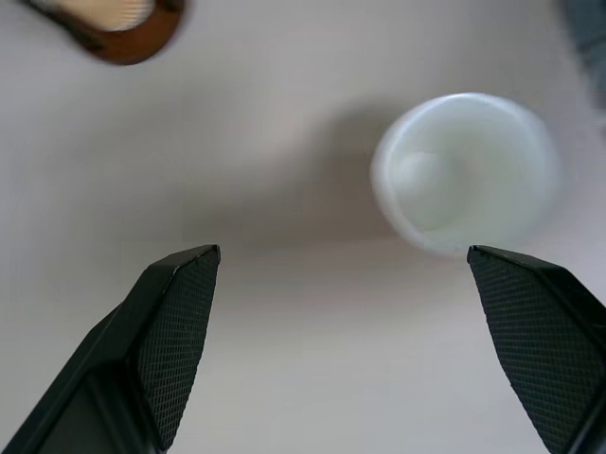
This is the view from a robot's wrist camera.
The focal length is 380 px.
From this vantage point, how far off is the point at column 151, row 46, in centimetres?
Roughly 25.0 cm.
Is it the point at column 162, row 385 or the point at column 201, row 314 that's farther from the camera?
The point at column 201, row 314.
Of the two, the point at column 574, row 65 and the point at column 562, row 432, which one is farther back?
The point at column 574, row 65.
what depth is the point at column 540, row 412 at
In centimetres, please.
Roughly 7.4 cm.
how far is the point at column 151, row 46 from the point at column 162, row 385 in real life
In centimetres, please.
Roughly 25.0 cm.
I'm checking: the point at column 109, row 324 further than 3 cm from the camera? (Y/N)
Y.
